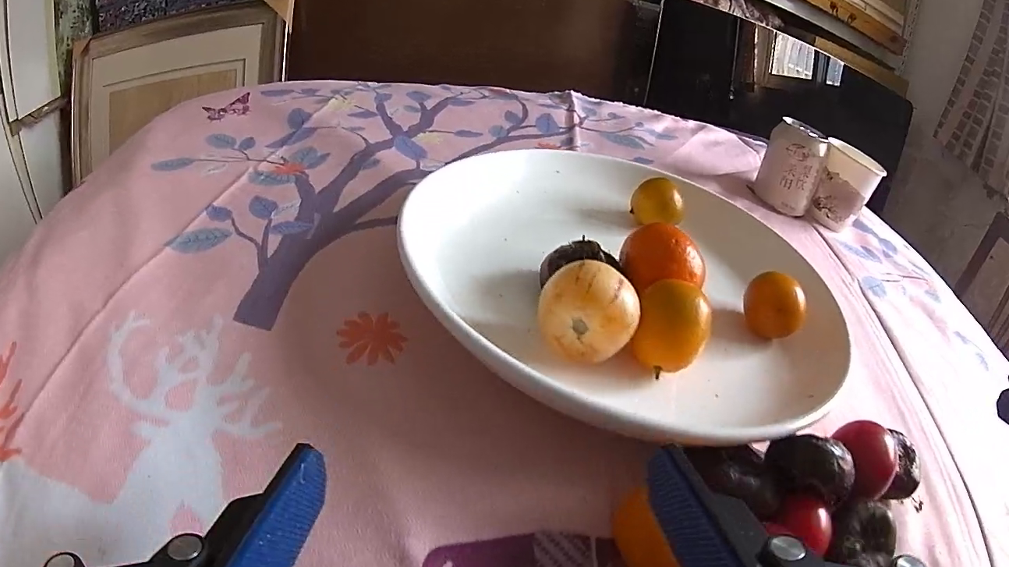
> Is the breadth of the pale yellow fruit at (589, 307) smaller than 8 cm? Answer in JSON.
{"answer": true}
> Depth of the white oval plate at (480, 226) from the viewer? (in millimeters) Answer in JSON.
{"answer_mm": 276}
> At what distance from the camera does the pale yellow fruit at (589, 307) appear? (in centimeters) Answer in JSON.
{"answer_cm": 18.2}
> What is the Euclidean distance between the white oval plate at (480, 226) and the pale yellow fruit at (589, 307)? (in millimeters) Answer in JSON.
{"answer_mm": 115}
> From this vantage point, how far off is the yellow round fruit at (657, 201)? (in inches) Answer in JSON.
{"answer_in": 11.7}
